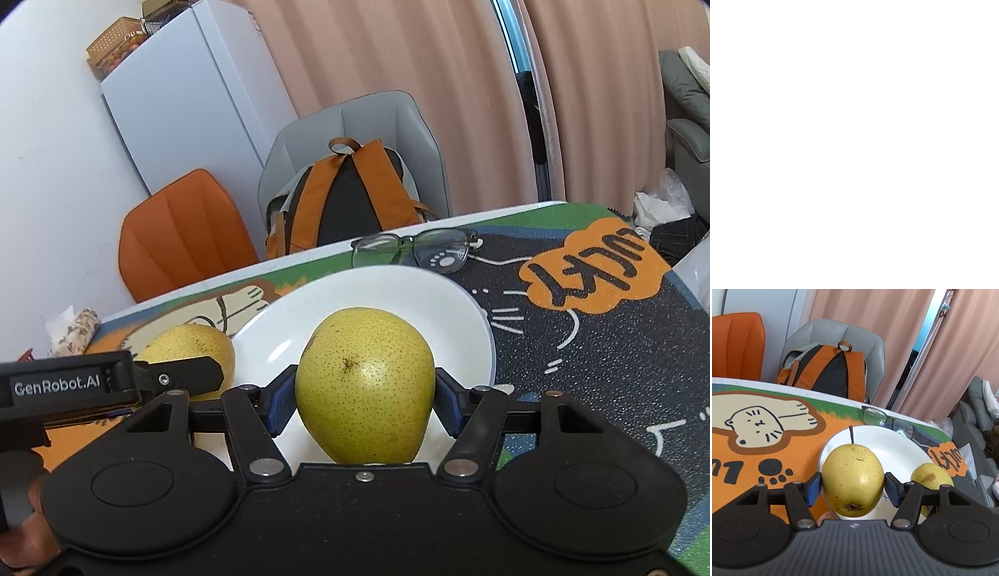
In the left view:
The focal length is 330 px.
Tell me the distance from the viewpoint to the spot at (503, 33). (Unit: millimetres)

989

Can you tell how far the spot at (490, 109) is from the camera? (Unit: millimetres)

1178

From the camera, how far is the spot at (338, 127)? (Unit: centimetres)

73.9

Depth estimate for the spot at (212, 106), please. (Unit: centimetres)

85.2

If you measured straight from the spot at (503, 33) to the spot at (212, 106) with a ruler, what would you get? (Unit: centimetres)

119.7

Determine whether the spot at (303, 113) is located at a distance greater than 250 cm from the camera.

no

